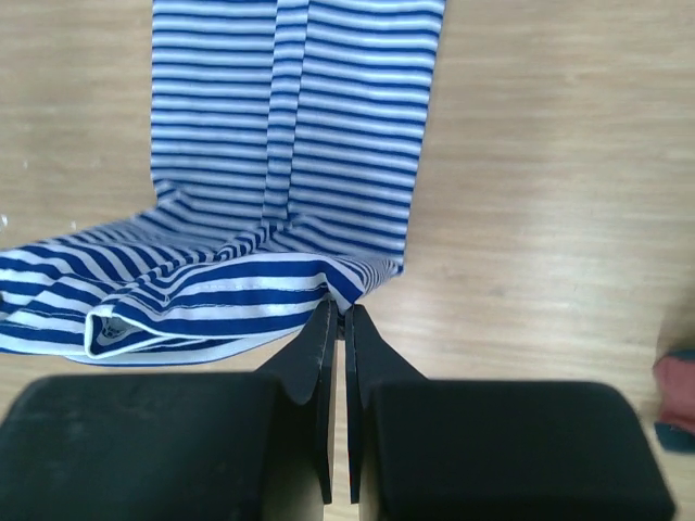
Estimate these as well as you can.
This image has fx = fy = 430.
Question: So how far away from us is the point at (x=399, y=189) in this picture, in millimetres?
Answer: 260 millimetres

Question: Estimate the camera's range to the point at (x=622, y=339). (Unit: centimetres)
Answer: 25.1 centimetres

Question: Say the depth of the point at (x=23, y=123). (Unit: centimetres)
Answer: 31.4 centimetres

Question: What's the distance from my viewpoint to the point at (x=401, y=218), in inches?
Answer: 10.3 inches

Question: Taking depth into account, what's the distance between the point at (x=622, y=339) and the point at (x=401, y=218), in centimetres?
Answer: 15.0 centimetres

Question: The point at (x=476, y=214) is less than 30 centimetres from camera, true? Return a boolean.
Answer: true

